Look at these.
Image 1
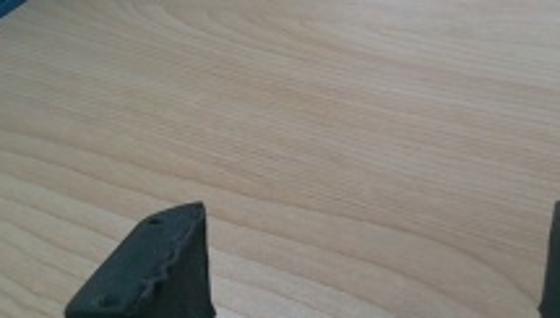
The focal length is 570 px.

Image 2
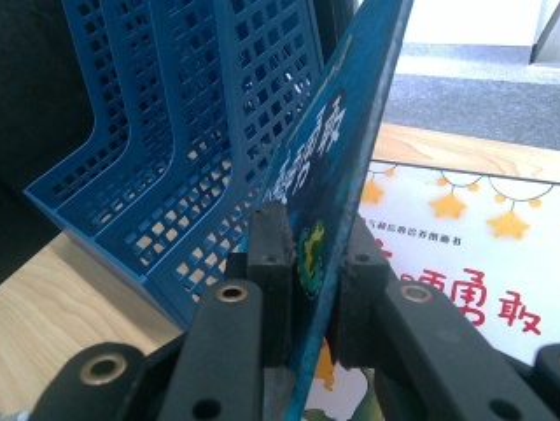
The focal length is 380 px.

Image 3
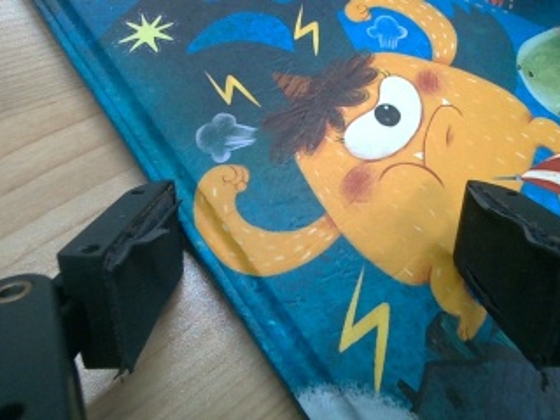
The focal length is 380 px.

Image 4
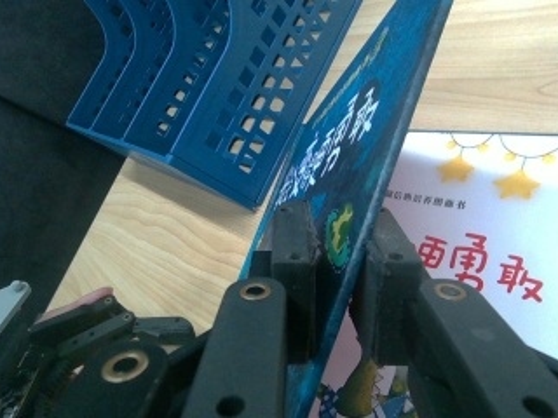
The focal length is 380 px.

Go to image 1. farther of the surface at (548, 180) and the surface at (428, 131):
the surface at (428, 131)
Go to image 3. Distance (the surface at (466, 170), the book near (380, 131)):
2.9 centimetres
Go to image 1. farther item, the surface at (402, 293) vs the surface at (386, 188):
the surface at (386, 188)
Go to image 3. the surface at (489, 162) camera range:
11.7 centimetres
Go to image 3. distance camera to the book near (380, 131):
11.5 centimetres
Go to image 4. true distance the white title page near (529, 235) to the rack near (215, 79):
21.0 centimetres
